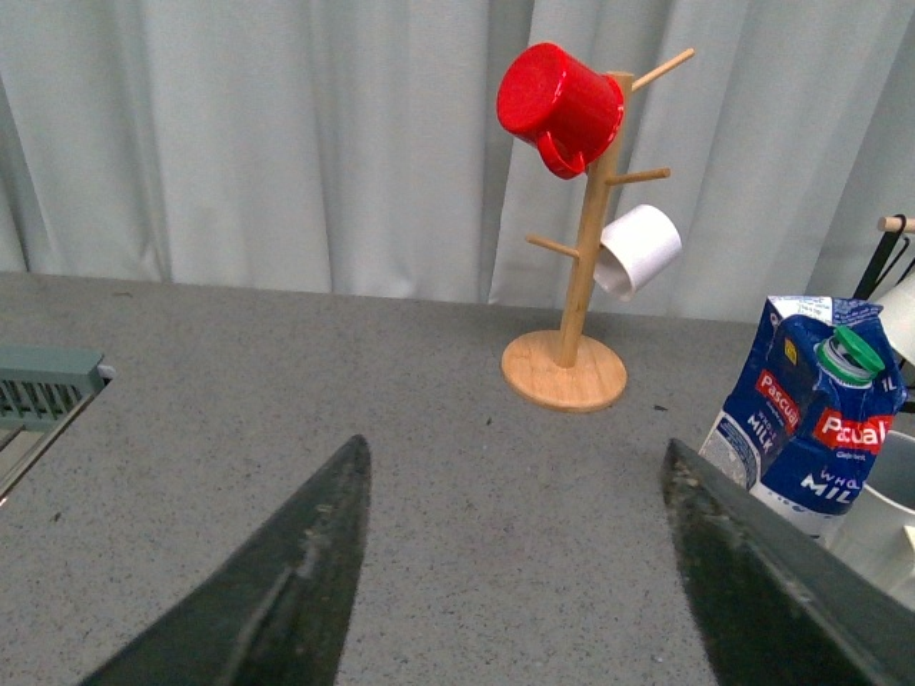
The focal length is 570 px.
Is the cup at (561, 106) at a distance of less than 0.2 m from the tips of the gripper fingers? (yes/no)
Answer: no
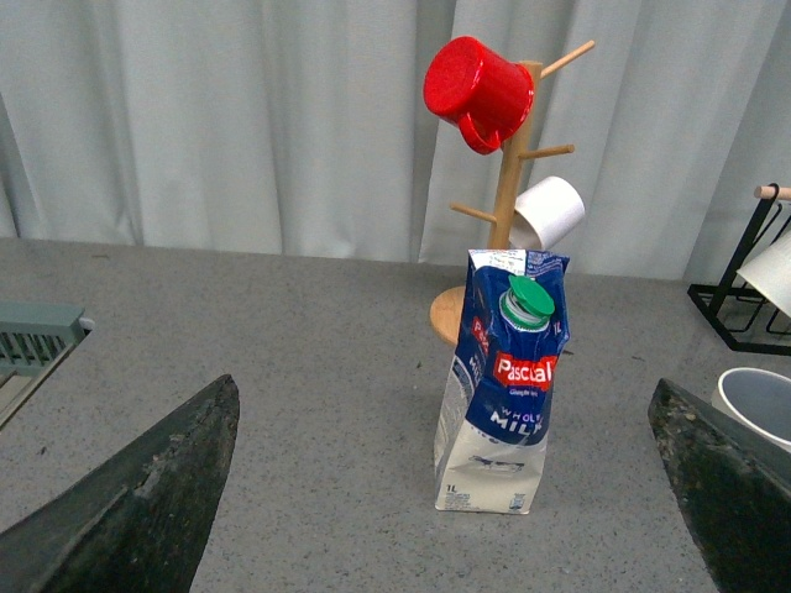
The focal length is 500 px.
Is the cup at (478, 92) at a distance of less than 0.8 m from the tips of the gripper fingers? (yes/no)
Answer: yes
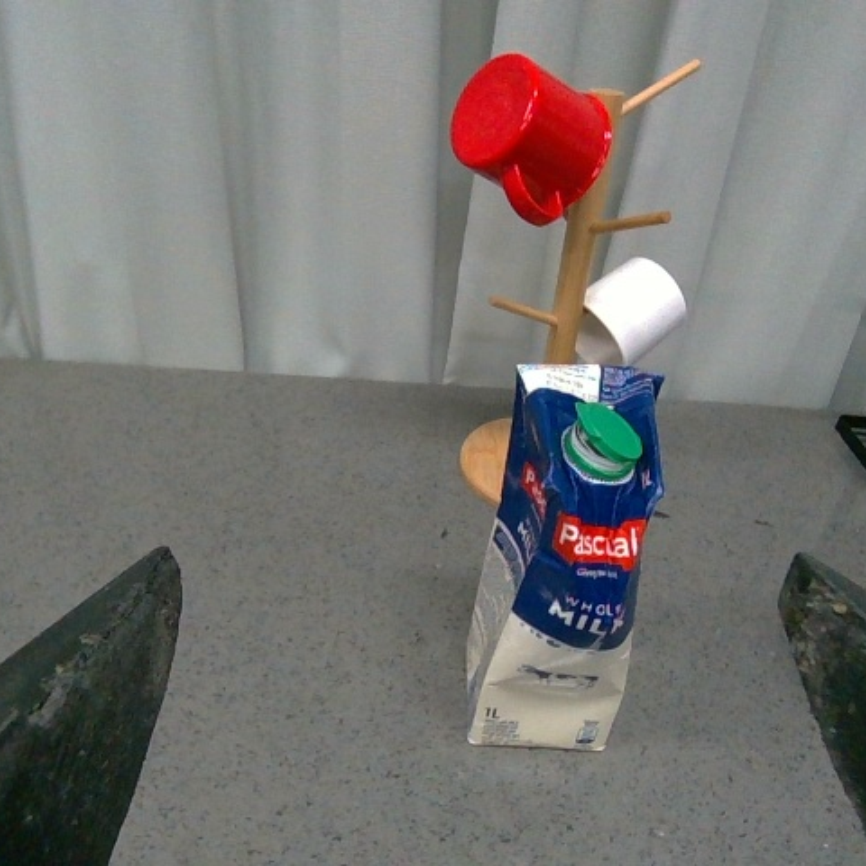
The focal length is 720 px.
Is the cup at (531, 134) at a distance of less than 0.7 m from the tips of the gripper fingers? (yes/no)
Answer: yes
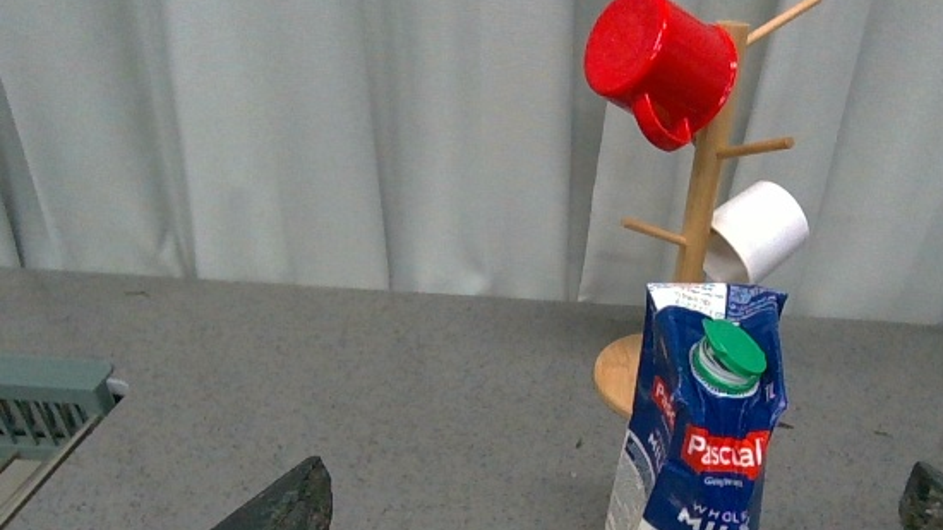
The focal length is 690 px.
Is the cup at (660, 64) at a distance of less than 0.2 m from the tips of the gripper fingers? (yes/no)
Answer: no
